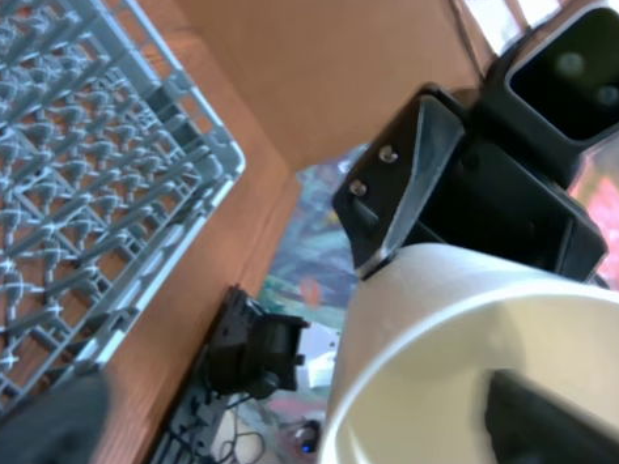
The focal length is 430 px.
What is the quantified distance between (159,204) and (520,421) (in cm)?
57.3

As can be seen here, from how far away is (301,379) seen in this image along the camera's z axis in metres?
0.471

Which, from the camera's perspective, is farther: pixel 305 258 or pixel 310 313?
pixel 310 313

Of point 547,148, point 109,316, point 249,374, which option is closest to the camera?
point 547,148

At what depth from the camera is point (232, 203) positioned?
0.761 metres

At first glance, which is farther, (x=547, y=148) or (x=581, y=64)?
(x=547, y=148)

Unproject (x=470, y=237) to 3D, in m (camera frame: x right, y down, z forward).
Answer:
(0.076, 0.003, 0.202)

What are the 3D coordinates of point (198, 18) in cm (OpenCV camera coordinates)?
(-22.1, -42.4, 83.6)

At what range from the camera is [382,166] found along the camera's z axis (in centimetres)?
16.5

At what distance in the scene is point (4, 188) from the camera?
1.389 feet

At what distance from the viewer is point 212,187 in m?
0.627

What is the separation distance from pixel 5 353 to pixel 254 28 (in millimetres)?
701

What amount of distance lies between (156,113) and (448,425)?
0.617 metres

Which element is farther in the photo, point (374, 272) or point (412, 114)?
point (412, 114)

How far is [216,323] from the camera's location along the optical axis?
622mm

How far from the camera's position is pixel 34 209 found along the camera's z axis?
44.3cm

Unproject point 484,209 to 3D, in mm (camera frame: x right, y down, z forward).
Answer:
(80, -10, 195)

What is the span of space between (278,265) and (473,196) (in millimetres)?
1038

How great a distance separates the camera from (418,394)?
0.471ft

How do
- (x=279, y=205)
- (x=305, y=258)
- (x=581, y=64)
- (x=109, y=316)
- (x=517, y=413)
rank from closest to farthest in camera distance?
1. (x=517, y=413)
2. (x=581, y=64)
3. (x=109, y=316)
4. (x=279, y=205)
5. (x=305, y=258)

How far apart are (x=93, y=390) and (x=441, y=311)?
0.070 meters

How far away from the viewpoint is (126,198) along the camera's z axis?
21.75 inches

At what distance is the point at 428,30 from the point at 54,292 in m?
0.724
